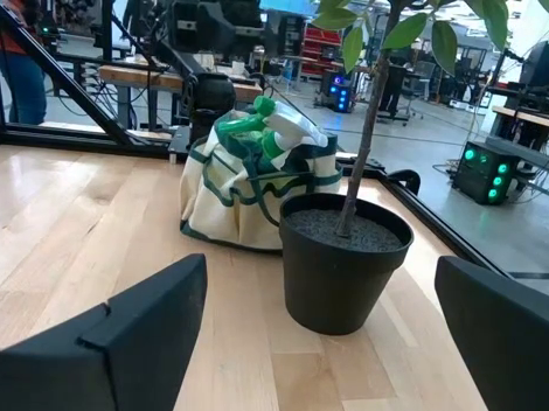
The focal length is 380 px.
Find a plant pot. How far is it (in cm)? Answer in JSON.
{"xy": [336, 276], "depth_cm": 30.2}
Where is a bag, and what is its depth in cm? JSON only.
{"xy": [236, 188], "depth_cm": 40.1}
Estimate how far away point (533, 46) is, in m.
3.509
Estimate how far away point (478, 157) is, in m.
3.290
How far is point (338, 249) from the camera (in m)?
0.288
